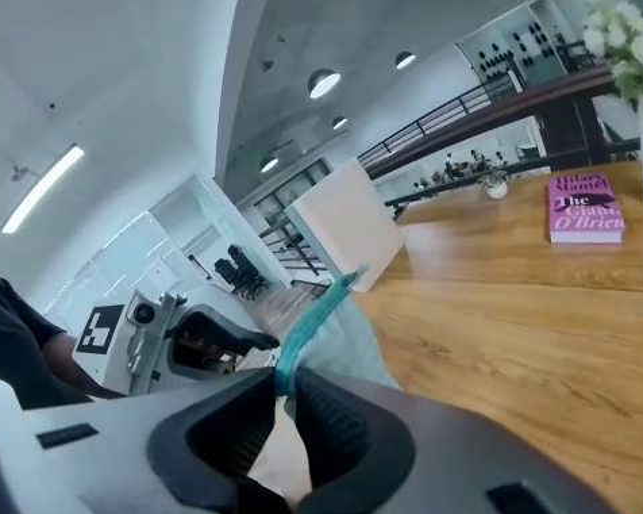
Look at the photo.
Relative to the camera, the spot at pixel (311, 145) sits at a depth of 5.26 metres.
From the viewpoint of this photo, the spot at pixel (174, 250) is 2.38 metres away.
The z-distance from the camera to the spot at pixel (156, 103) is 1.82 metres.
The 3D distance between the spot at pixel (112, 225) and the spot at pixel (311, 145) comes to 4.97 metres.
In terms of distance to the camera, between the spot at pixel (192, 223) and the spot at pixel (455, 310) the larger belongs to the spot at pixel (192, 223).
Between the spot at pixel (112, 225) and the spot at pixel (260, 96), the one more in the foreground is the spot at pixel (112, 225).
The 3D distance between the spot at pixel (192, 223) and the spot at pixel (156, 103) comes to 2.87 metres.
